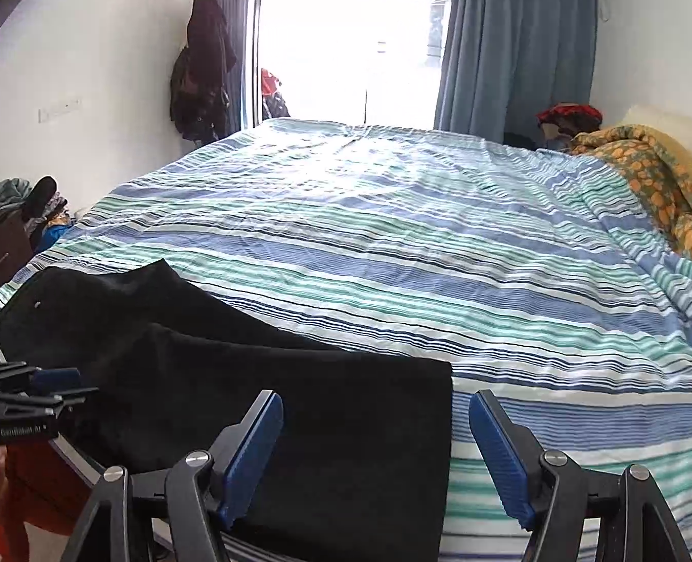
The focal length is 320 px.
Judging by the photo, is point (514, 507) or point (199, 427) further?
point (199, 427)

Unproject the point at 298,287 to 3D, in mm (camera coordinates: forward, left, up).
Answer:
(381, 58, -8)

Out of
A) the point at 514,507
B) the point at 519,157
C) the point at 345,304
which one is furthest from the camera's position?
the point at 519,157

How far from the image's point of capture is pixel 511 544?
132mm

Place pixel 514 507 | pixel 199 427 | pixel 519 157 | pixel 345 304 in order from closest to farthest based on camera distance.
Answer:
pixel 514 507
pixel 199 427
pixel 345 304
pixel 519 157

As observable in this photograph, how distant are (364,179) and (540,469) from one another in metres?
0.745

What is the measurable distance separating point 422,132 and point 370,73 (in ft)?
5.161

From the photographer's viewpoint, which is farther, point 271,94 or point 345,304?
point 271,94

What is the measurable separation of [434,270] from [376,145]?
86.9 centimetres

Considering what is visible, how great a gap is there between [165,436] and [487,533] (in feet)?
0.753

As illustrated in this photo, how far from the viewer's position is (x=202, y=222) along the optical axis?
538 millimetres

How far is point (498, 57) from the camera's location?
1658mm

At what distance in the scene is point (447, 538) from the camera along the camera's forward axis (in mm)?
145

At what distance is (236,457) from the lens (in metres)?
0.072

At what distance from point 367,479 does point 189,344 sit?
0.184 m

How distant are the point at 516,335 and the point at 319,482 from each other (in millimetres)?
271

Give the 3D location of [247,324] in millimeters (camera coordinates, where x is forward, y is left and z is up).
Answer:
(287, 94, -40)

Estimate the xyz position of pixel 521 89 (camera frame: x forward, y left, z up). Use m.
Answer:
(1.834, -1.305, 1.543)

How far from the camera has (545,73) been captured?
1.673 meters

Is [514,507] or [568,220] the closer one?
[514,507]

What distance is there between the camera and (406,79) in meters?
2.371

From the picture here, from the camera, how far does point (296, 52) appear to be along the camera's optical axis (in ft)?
8.579

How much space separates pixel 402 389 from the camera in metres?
0.219
